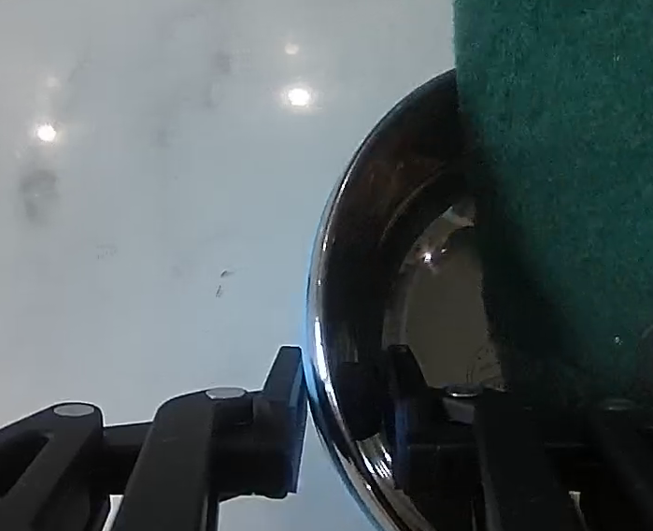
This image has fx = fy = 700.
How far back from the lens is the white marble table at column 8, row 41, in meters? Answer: Looks like 0.252 meters.
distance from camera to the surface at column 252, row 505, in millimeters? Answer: Somewhere near 196 millimeters.
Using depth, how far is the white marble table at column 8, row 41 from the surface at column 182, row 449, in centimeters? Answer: About 22.4 centimeters apart.
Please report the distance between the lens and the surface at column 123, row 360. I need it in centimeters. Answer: Roughly 21.0 centimeters.
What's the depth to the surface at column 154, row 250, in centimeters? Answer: Maybe 22.3 centimeters.
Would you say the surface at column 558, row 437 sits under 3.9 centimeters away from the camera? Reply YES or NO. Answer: NO.
